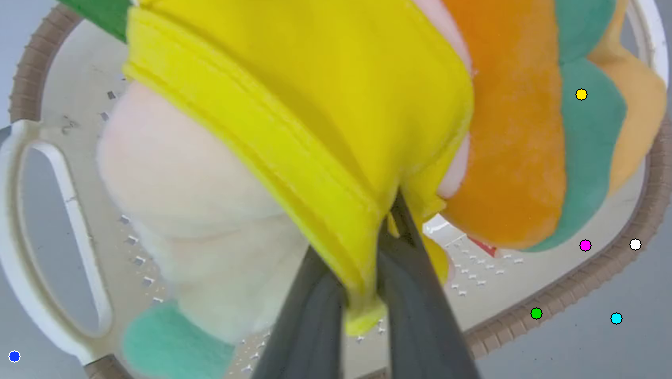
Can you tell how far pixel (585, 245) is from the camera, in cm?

18.9

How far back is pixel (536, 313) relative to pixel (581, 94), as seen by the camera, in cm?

8.2

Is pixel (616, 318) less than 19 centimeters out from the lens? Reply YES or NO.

NO

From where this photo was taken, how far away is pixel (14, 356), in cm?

35.4

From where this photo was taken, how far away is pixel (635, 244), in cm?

17.1

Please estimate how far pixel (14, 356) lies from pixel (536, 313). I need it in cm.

41.5

